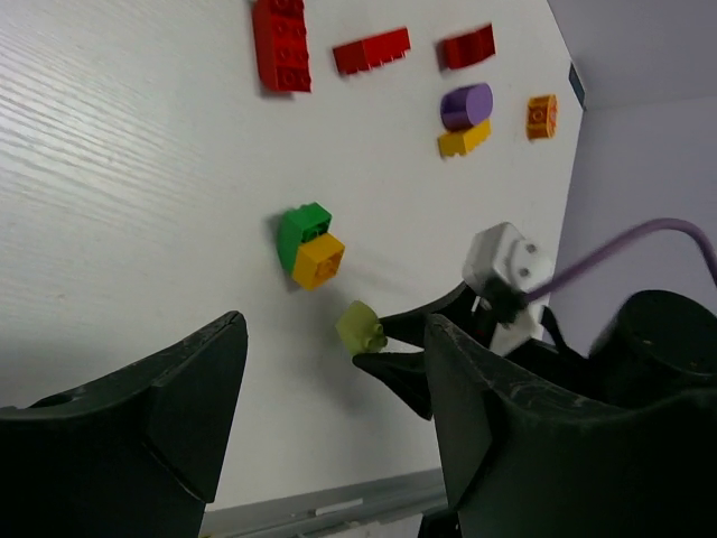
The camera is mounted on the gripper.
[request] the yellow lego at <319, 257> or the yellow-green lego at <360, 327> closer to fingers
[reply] the yellow lego
